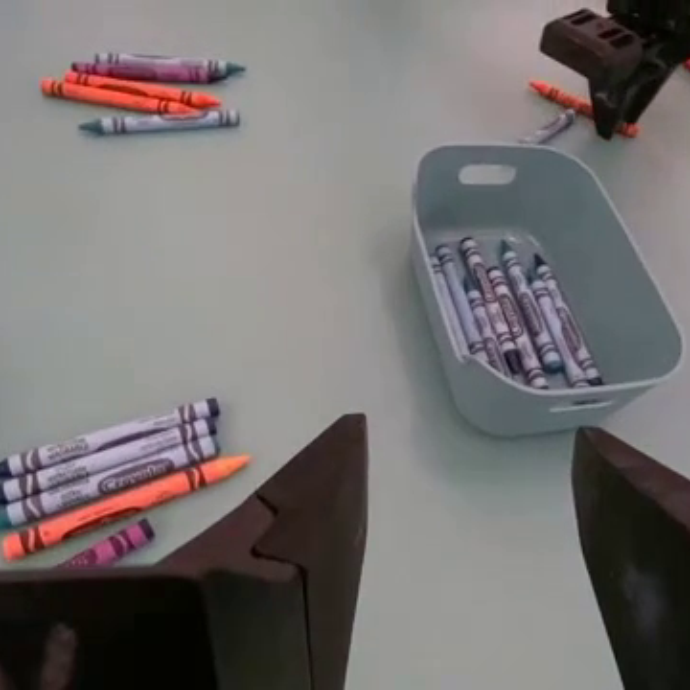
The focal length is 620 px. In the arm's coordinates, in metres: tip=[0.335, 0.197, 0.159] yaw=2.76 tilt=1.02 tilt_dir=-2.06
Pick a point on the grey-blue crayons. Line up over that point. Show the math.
Grey-blue crayons: pixel (506, 313)
Where the gripper would land: (382, 648)
Offset right in the picture ≈ 0.058 m
Offset up in the picture ≈ 0.166 m
Picture right, in the arm's axes = (cos(yaw), sin(yaw)) = (cos(2.76), sin(2.76)) = (-0.928, 0.372)
Picture up, in the arm's axes = (-sin(yaw), cos(yaw)) = (-0.372, -0.928)
Move = offset right × picture right + offset up × picture up = 0.058 × (-0.928, 0.372) + 0.166 × (-0.372, -0.928) = (-0.116, -0.132) m
New position = tip + move = (0.335, 0.197) + (-0.116, -0.132) = (0.219, 0.065) m
Length of the move = √((-0.116)² + (-0.132)²) = 0.176 m
Lined up before moving (within 0.02 m)? 0.176 ≥ 0.02, so no
